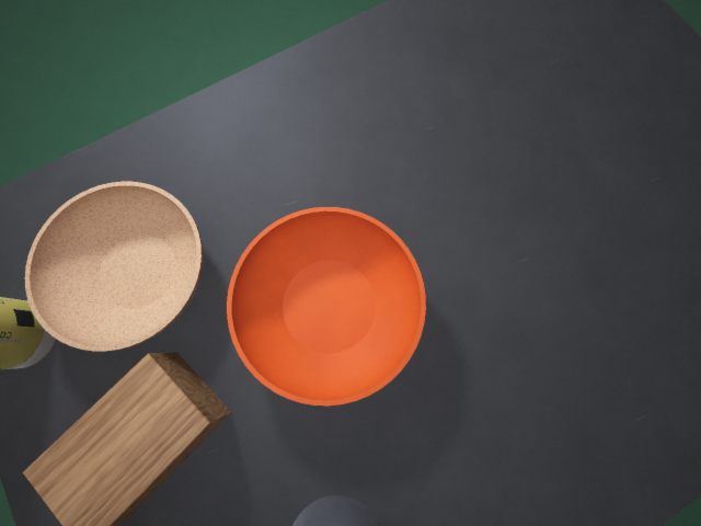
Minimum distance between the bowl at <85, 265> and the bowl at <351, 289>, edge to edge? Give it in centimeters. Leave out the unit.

3.2

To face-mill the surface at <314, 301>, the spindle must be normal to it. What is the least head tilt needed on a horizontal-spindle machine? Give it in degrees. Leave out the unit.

90

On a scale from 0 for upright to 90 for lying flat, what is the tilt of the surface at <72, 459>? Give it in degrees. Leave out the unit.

90

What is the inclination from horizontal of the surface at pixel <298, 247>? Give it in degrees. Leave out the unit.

38

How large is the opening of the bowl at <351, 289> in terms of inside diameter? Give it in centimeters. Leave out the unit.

15.7

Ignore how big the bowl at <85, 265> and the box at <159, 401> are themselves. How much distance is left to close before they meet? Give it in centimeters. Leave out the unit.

1.4

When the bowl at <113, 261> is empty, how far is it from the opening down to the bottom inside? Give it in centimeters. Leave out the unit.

3.6

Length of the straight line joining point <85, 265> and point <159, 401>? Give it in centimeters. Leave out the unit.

16.3

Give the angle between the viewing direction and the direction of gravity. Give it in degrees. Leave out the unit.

13

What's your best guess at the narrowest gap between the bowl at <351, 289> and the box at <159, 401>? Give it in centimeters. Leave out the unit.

4.6

